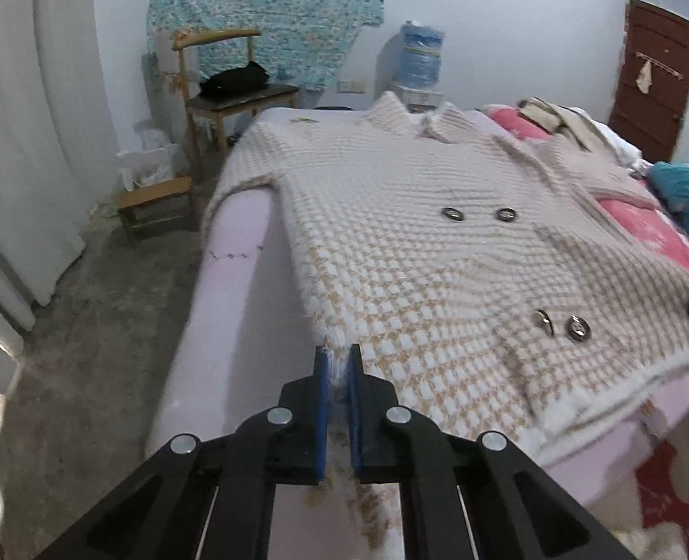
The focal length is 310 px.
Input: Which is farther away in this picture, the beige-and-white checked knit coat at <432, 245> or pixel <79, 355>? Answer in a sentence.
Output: When the beige-and-white checked knit coat at <432, 245> and pixel <79, 355> are compared by camera distance, the farther is pixel <79, 355>.
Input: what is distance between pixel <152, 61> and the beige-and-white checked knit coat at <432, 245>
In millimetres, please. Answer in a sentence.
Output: The real-world distance between pixel <152, 61> and the beige-and-white checked knit coat at <432, 245> is approximately 1844 mm.
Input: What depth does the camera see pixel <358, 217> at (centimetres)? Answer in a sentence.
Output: Measured from the camera, pixel <358, 217> is 28.1 cm away.
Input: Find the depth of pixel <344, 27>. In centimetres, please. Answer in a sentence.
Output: The range from the camera to pixel <344, 27> is 128.8 cm.
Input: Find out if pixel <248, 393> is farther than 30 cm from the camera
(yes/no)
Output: no
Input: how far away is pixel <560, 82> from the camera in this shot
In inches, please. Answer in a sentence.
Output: From the lens, pixel <560, 82> is about 57.1 in away.
